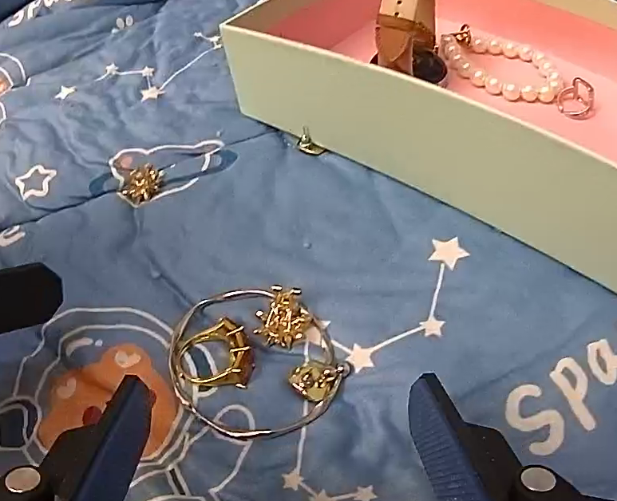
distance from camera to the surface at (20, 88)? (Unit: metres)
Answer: About 0.252 m
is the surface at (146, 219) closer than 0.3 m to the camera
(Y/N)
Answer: Y
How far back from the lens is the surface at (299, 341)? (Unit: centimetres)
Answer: About 15.2 cm
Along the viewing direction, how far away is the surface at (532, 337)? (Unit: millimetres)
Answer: About 144 mm
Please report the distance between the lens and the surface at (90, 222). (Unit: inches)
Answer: About 7.5 in
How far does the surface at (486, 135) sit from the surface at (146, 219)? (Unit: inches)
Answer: About 5.2 in
